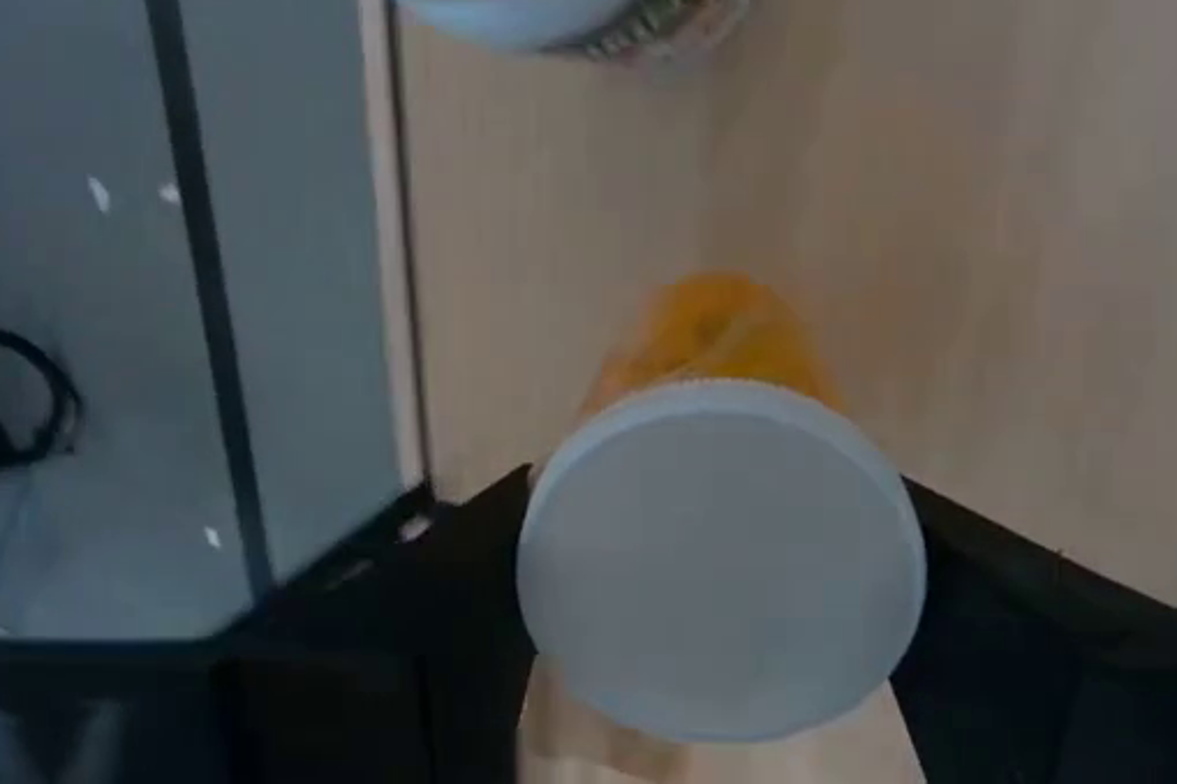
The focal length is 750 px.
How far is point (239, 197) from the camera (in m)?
1.096
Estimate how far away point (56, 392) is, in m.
1.340
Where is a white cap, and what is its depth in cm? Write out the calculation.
Location: (722, 565)
Endpoints: (519, 559), (923, 559)
Apparent size = 923 - 519 = 404 px
Actual size: about 4.2 cm
Distance from the camera = focal length * actual size / apparent size = 750 * 4.2 / 404 = 7.8 cm
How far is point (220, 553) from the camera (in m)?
1.337
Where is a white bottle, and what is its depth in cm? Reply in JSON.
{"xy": [634, 8], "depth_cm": 10.3}
